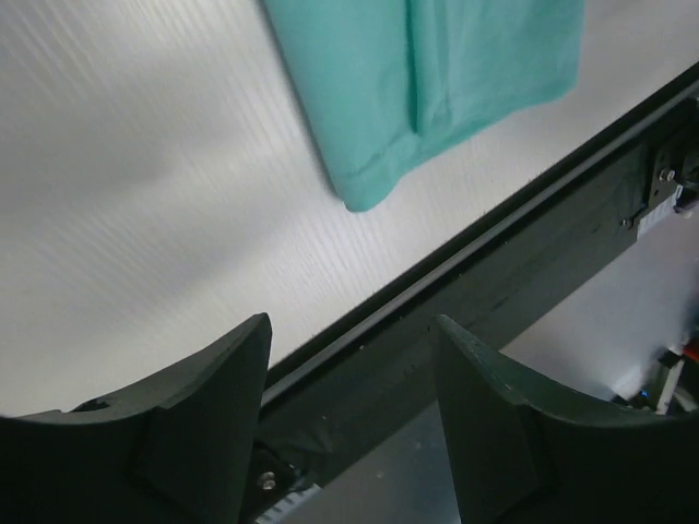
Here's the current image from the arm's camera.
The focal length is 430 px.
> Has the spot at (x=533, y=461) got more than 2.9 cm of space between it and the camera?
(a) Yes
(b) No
a
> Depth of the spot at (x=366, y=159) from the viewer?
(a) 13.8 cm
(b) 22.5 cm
b
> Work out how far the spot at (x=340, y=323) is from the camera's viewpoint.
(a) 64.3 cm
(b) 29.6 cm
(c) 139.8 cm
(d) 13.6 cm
b
